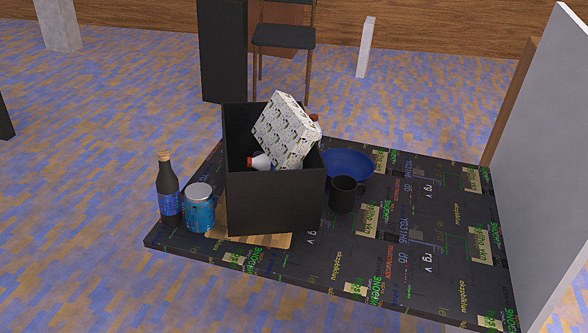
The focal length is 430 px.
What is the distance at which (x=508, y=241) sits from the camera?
1222mm

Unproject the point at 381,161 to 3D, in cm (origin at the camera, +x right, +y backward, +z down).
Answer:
(31.4, -155.5, -1.6)

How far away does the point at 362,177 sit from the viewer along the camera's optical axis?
4.768ft

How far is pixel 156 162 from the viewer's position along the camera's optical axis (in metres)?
2.495

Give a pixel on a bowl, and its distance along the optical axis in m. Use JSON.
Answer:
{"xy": [348, 164], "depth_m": 1.513}

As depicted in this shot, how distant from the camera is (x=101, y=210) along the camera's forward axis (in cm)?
214.2

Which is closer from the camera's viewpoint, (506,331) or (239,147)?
(506,331)

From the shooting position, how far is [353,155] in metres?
1.515

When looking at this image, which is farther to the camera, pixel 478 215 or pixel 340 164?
pixel 340 164

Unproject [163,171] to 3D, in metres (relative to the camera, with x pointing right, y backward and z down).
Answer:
(-0.339, -1.126, 0.012)

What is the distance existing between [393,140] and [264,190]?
6.268 ft

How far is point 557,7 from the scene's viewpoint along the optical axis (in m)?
1.223

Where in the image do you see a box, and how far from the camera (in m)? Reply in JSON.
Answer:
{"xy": [285, 132], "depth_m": 1.201}

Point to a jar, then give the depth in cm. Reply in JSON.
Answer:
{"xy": [200, 207], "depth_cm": 114.7}

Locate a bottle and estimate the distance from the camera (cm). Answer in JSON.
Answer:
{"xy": [168, 191], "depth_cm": 115.0}

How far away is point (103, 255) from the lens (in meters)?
1.911

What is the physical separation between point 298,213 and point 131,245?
110.6 cm

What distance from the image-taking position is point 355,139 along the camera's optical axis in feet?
9.336

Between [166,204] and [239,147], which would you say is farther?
[239,147]

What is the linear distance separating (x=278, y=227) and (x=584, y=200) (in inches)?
28.49

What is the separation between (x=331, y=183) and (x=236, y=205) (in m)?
0.307
